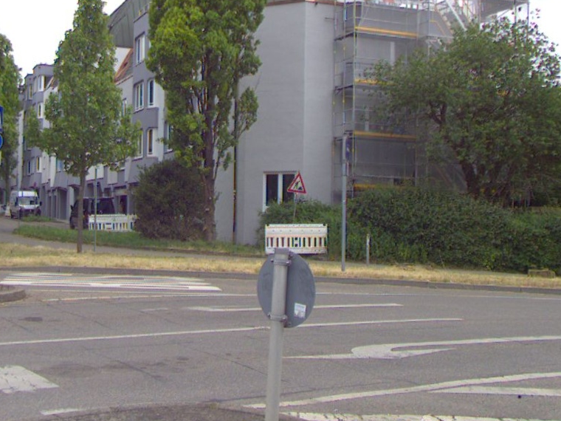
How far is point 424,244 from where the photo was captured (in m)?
25.7

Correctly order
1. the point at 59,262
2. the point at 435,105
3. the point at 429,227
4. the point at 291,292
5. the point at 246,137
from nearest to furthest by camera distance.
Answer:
the point at 291,292
the point at 59,262
the point at 429,227
the point at 435,105
the point at 246,137

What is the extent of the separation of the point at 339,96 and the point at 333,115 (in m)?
0.80

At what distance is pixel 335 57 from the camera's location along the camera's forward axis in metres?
31.3

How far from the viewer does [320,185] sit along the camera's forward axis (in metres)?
30.9

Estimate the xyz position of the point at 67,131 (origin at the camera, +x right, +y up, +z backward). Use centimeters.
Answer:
(-601, 216, -1995)

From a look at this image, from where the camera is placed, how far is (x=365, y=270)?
1659 centimetres

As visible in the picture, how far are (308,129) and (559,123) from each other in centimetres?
888

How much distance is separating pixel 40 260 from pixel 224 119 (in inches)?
491

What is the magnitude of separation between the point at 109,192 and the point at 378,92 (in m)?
25.3

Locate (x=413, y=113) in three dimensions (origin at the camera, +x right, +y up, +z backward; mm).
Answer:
(5215, 3791, -31210)

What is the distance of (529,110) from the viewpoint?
27.1 m

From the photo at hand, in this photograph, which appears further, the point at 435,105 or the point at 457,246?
the point at 435,105

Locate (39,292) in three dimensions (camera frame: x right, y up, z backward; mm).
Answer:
(-3412, -1144, -9969)

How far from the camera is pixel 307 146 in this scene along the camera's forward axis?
101ft

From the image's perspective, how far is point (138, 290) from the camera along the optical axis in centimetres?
1066

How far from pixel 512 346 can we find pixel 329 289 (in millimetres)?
4517

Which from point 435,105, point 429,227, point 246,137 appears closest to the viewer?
point 429,227

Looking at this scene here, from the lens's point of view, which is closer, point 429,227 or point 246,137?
point 429,227

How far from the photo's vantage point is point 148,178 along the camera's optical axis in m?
27.4

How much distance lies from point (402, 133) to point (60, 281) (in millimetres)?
22128

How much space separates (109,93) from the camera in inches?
801

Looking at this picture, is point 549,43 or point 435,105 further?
point 435,105
